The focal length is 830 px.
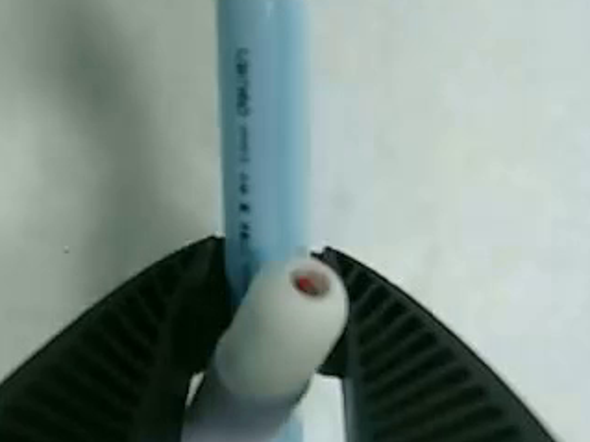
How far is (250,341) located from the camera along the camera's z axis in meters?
0.115

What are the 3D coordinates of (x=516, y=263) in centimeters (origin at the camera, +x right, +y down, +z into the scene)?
(4.4, 0.8, 16.6)

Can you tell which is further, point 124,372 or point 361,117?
point 361,117

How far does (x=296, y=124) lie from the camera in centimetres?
12.5

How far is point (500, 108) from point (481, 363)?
0.065 metres

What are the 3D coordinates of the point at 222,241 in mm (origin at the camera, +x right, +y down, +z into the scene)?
(-12, 3, 137)

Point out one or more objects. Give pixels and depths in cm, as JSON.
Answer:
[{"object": "blue pen", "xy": [258, 84], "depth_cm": 12.1}, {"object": "white stick", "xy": [282, 326], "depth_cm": 11.3}]

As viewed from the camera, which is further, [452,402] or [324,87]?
[324,87]

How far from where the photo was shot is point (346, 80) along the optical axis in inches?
6.06

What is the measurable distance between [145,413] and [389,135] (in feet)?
0.257

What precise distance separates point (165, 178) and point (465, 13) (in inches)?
2.51

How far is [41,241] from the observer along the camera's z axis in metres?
0.161

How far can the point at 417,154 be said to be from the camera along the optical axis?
15.8cm

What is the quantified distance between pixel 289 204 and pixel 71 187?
0.167 feet

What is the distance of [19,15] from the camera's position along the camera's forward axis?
14.8 cm

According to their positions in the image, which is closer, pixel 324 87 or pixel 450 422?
pixel 450 422

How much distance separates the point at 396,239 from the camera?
0.164 meters

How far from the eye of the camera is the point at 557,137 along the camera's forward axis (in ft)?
0.518
